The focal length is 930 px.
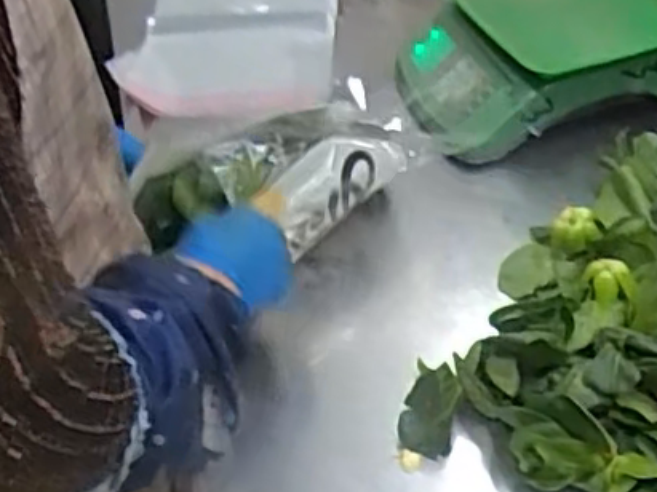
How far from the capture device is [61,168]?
60.4 cm

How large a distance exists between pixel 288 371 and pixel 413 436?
0.485 feet

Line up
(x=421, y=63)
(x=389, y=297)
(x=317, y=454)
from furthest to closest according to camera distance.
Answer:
(x=421, y=63) → (x=389, y=297) → (x=317, y=454)

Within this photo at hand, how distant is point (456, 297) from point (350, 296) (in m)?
0.10

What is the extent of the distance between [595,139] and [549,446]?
47.9cm

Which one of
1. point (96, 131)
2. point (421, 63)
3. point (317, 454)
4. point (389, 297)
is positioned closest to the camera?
point (96, 131)

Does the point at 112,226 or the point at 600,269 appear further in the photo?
the point at 600,269

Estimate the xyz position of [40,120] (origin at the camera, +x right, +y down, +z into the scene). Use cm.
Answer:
(-16.6, -7.2, 57.1)

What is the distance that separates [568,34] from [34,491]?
0.80 meters

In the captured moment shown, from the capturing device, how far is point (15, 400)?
0.43 m

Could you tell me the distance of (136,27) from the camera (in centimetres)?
123.9

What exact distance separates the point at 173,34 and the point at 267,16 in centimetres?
12.1

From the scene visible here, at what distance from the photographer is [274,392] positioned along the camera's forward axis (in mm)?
804

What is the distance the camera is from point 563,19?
104.4 centimetres

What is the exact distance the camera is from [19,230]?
0.43 meters

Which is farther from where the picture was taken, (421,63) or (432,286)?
(421,63)

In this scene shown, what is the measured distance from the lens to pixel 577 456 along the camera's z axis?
2.167ft

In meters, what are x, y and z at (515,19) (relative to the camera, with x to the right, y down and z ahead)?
(0.213, -0.257, 1.055)

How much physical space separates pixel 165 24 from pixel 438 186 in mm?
467

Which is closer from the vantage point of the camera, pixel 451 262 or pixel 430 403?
pixel 430 403

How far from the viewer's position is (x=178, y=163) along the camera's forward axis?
32.43 inches

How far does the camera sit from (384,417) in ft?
2.48

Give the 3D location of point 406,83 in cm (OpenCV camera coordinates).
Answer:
(9.1, -18.4, 106.6)
